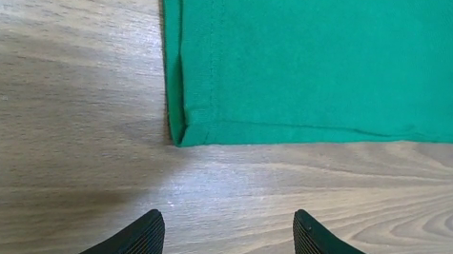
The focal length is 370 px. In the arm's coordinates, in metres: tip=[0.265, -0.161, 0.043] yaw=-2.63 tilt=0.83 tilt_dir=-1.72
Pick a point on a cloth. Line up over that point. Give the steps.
Cloth: at (301, 40)
Spot straight below the gripper: (185, 190)
Error right in the picture ≈ 0.067 m
Error up in the picture ≈ 0.070 m
Picture right, in the arm's axes = (cos(yaw), sin(yaw)) = (cos(-2.63), sin(-2.63)) = (-0.872, -0.490)
Picture up, in the arm's axes = (-sin(yaw), cos(yaw)) = (0.490, -0.872)
Move = error right × picture right + error up × picture up = 0.067 × (-0.872, -0.490) + 0.070 × (0.490, -0.872) = (-0.024, -0.094) m
Goal = tip + move = (0.265, -0.161) + (-0.024, -0.094) = (0.241, -0.255) m
Distance to move = √((-0.024)² + (-0.094)²) = 0.097 m
Lined up to begin with (within 0.02 m)? 0.097 ≥ 0.02, so no
